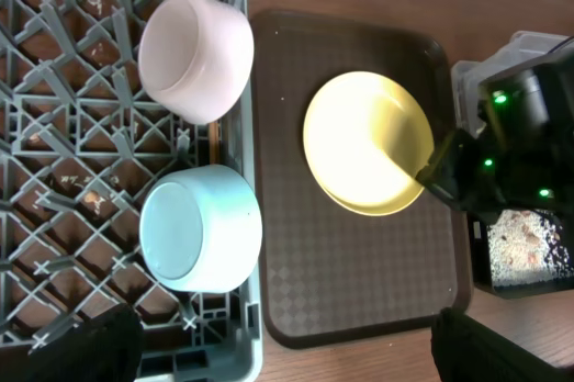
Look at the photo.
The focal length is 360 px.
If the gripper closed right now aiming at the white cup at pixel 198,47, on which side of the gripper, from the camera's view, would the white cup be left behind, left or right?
left
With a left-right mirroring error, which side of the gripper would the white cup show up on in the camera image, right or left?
right
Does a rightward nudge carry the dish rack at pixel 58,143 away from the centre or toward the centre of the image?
toward the centre
